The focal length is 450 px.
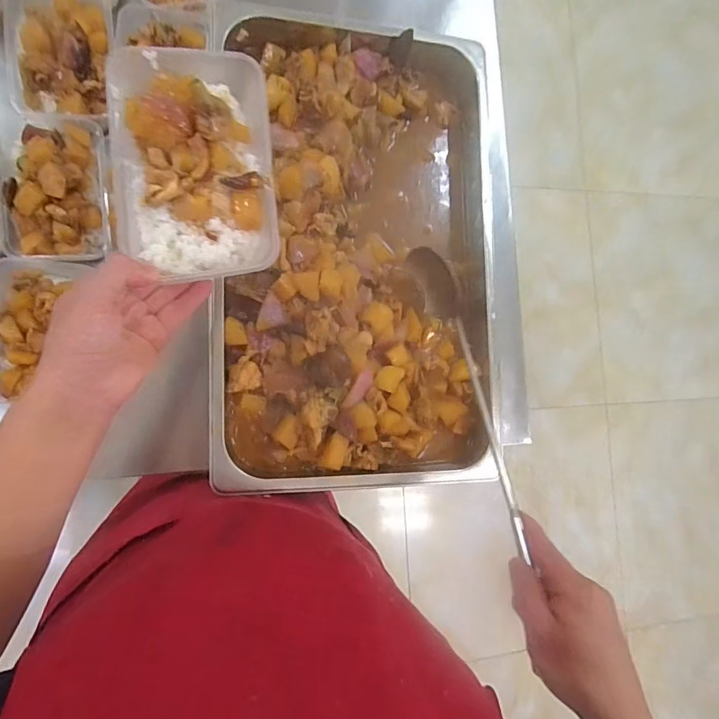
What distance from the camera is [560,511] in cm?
154.6

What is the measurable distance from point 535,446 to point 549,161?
3.568 ft

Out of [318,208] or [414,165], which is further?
[414,165]

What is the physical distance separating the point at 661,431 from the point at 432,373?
4.984ft

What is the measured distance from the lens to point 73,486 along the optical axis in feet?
1.026

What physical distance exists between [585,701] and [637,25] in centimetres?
248.5

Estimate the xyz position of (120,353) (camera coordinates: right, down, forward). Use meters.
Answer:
(-0.173, -0.004, 0.313)

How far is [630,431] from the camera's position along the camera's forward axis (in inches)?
65.29

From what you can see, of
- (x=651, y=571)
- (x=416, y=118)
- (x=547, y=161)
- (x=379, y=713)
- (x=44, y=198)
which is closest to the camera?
(x=379, y=713)

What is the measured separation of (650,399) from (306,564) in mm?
1717

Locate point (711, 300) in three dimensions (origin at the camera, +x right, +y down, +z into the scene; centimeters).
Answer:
(131.5, -21.6, 183.6)

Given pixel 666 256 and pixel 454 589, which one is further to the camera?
pixel 666 256

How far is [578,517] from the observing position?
1564mm

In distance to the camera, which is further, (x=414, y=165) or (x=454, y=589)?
(x=454, y=589)

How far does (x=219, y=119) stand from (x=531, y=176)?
177.3cm

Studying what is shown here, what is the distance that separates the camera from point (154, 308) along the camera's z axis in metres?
0.361

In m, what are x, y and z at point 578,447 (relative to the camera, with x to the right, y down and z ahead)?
(0.736, 0.304, 1.593)

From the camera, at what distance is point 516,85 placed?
184.5cm

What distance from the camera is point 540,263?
5.639 ft

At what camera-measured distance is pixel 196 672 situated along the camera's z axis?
215mm

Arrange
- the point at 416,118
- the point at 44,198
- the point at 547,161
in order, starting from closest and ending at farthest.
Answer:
the point at 44,198, the point at 416,118, the point at 547,161

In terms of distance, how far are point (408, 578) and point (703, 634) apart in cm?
108.9

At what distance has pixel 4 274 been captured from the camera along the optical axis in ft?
1.564
